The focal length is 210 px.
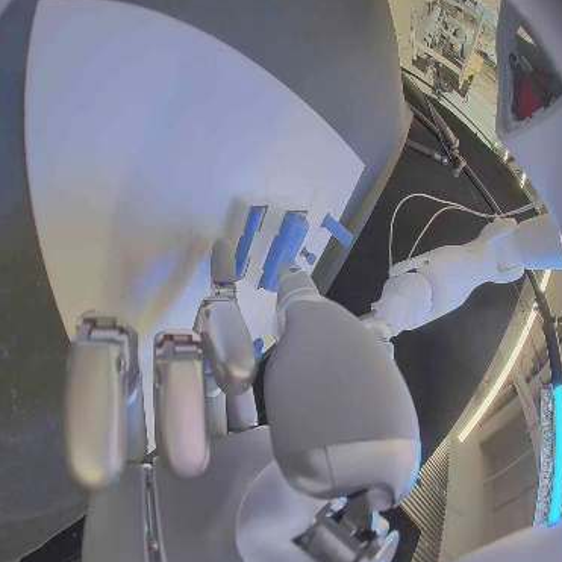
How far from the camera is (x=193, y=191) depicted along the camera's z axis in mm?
101

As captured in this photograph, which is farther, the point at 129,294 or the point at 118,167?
the point at 129,294

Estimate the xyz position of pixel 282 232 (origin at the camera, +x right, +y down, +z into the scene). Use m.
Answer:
(0.001, -0.032, 0.169)

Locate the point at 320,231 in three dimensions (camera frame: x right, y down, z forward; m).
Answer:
(0.059, -0.060, 0.300)

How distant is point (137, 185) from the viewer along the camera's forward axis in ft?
0.240

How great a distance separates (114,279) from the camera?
0.083 metres

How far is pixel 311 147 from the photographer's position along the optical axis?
171 mm

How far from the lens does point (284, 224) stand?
0.168m

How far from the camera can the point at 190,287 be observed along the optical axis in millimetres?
138

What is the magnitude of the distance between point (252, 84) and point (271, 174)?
0.060m

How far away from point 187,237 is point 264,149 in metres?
0.069

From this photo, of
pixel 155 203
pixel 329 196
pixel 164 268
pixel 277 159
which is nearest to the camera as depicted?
pixel 155 203

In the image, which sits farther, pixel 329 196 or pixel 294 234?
pixel 329 196

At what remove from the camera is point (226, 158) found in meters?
0.108

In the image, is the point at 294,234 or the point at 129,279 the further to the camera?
the point at 294,234

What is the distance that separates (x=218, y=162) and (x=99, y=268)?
0.254 feet

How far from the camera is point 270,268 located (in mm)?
184

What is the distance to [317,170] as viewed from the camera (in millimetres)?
201

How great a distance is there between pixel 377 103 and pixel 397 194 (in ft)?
1.540

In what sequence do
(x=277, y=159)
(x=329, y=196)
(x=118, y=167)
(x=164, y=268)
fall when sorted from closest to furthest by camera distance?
(x=118, y=167)
(x=164, y=268)
(x=277, y=159)
(x=329, y=196)

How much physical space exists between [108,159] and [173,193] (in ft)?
0.120

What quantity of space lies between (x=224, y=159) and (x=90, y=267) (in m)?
0.084

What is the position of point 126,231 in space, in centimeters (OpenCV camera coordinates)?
(-7.2, -2.1, 7.8)
